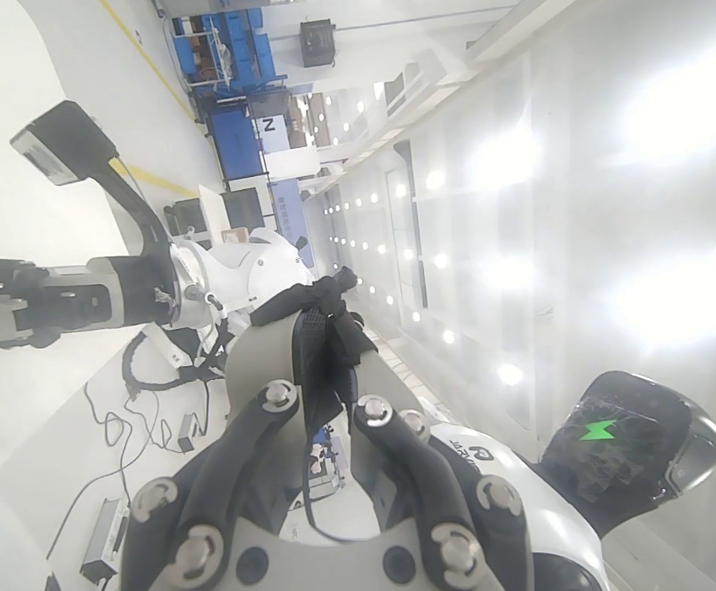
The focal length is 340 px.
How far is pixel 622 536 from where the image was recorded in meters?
4.359

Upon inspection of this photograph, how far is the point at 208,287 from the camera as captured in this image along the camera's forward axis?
0.278 m

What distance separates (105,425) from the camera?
1.512 metres

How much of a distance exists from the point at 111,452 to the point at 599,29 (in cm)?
580.2

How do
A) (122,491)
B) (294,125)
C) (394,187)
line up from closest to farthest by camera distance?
(122,491), (294,125), (394,187)

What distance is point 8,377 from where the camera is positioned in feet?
1.168

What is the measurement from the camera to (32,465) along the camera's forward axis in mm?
1073

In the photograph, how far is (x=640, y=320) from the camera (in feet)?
12.414

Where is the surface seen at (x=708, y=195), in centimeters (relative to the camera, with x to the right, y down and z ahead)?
(306.5, -84.7, 333.9)

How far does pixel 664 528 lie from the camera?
3.985 meters

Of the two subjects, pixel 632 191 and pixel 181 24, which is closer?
pixel 632 191

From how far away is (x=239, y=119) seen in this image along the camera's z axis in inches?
234.69

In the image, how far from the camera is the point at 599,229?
4.130m

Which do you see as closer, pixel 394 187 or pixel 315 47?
pixel 315 47

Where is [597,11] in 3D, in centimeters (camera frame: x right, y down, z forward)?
(253.4, -300.5, 414.5)

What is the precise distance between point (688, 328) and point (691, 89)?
215.9 cm

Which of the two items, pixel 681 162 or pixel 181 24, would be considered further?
pixel 181 24

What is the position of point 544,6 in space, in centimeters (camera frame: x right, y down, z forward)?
(212.8, -332.9, 446.2)

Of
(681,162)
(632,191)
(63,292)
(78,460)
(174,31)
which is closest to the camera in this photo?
(63,292)

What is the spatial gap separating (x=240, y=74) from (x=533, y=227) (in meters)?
4.803

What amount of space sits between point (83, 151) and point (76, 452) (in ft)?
5.472

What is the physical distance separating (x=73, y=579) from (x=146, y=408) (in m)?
0.953

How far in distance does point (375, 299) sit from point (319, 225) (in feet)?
6.900
